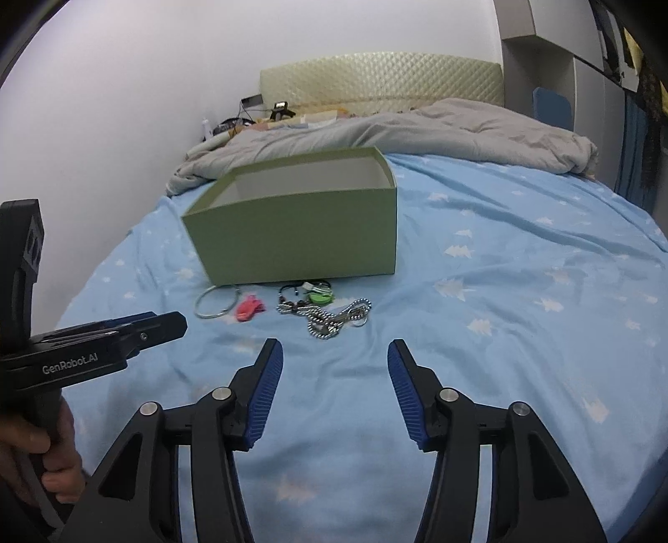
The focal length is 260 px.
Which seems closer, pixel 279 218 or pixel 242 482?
pixel 242 482

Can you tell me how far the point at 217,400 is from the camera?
70 millimetres

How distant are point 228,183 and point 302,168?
12.0 cm

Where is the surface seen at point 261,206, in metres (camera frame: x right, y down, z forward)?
(-0.070, -0.072, 0.245)

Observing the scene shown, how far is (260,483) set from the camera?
131 millimetres

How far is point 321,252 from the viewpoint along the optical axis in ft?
0.911

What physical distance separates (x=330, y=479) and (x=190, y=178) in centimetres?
89.2

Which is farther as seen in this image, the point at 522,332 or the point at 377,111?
the point at 377,111

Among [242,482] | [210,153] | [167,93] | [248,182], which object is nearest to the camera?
[242,482]

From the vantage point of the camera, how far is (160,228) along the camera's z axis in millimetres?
525

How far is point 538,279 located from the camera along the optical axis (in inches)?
9.47

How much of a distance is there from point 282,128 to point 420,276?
1.360 metres

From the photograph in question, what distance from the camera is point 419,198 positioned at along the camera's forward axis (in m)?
0.416

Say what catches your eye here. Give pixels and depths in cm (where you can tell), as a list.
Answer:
- silver chain (334, 319)
- open pale green box (301, 238): 26.6 cm
- pink clip (249, 308): 27.3 cm
- quilted headboard (380, 75): 127.2 cm

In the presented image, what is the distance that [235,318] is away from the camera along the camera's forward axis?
0.271m

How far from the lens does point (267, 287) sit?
0.309 metres

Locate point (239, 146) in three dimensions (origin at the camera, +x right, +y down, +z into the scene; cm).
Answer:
(-33.2, -47.8, 80.4)

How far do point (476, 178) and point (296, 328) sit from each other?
0.512 m
